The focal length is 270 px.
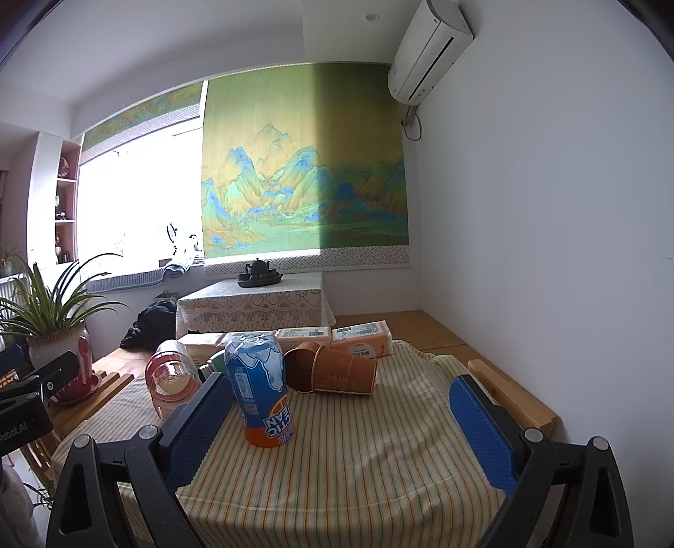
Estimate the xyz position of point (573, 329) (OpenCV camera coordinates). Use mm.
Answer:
(681, 141, 551)

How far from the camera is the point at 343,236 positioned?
183.1cm

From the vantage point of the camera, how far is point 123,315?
1772mm

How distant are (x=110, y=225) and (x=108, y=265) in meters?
0.534

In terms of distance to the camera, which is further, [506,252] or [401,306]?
[401,306]

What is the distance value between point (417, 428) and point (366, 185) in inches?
67.41

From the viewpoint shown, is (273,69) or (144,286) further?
(144,286)

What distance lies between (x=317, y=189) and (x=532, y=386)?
1643 millimetres

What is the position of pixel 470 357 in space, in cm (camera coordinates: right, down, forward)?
(60.7, 36.9, 109.4)

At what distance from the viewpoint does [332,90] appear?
167.0 centimetres

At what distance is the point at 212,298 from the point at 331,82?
1691mm

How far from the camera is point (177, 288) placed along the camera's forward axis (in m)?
1.781

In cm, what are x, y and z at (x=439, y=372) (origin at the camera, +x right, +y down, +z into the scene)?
(18.2, 17.3, 43.7)

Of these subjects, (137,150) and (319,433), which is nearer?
(319,433)

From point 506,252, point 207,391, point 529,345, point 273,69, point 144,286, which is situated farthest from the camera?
point 144,286

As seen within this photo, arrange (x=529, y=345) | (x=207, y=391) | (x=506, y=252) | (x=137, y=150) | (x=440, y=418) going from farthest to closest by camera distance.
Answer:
(x=137, y=150) > (x=506, y=252) > (x=529, y=345) > (x=440, y=418) > (x=207, y=391)

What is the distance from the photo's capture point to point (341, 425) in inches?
11.78

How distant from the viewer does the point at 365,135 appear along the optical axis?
1.737 metres

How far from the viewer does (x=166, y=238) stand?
242.0 cm

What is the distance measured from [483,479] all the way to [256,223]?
6.027ft

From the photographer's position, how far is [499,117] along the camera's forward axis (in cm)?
79.9

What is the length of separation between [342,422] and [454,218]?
1.297 m

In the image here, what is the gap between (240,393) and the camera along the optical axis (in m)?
0.252
